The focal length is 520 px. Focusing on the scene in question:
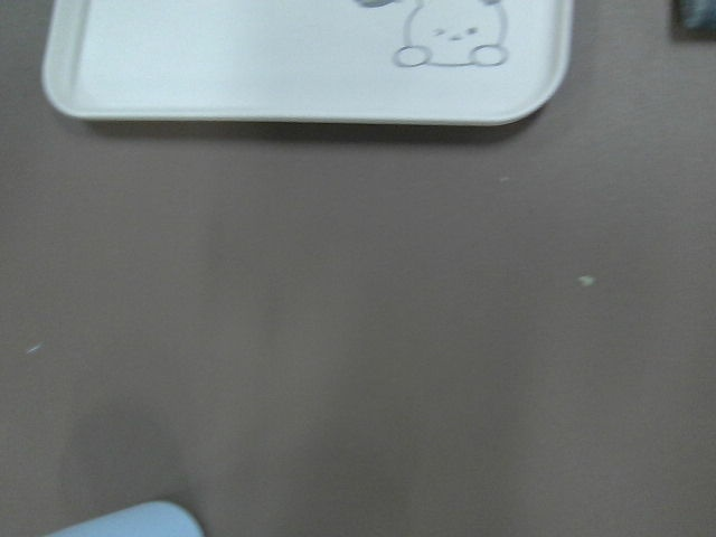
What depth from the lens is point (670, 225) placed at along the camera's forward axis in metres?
0.25

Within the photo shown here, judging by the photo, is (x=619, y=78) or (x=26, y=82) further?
(x=26, y=82)

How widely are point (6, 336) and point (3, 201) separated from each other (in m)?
0.09

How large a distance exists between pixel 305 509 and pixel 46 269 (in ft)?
0.70

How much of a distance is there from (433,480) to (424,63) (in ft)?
0.73

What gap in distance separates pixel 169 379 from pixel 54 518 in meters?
0.11

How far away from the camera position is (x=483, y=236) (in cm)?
27.0

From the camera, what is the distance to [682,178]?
0.835ft

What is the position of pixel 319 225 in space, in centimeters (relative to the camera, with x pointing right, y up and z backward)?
(-2.2, 2.3, -28.9)

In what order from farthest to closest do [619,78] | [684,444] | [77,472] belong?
1. [77,472]
2. [619,78]
3. [684,444]

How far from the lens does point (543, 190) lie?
267 mm

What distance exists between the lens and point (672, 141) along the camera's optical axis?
0.844 feet

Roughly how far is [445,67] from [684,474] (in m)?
0.23

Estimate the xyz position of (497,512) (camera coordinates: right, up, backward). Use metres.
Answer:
(0.068, -0.121, -0.254)

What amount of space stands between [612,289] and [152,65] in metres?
0.29

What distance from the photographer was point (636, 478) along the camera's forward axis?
9.61 inches

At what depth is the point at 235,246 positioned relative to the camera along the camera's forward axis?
0.30 m

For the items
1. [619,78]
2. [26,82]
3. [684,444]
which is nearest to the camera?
[684,444]

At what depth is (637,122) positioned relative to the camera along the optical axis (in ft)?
0.86

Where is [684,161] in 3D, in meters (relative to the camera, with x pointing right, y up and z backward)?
(0.161, 0.052, -0.255)

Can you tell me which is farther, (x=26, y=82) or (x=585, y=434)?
(x=26, y=82)

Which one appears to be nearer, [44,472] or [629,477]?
[629,477]

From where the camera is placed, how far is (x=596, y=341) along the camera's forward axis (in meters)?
0.25
